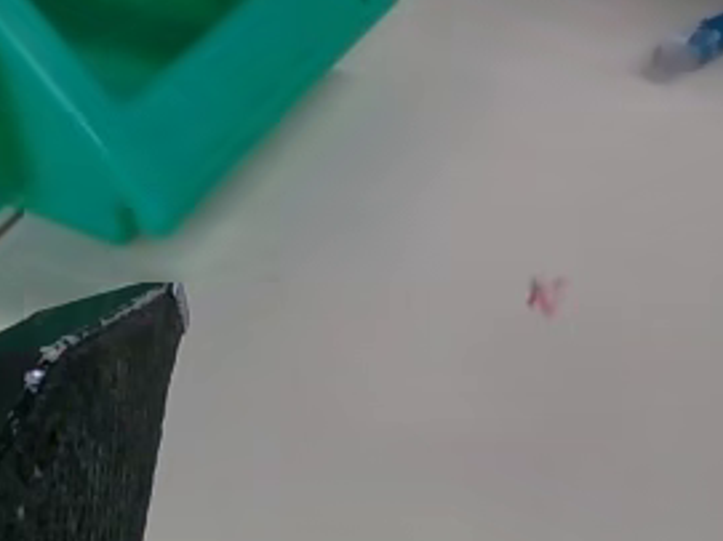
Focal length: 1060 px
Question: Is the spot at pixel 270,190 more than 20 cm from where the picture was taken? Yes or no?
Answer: yes

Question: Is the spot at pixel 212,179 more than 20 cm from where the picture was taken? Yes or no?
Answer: yes

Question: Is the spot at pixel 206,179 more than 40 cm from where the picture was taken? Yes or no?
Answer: no

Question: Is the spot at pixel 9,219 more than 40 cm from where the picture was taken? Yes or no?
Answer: no

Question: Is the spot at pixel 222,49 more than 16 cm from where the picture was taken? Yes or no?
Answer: yes

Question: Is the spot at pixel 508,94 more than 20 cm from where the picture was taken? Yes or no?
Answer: yes

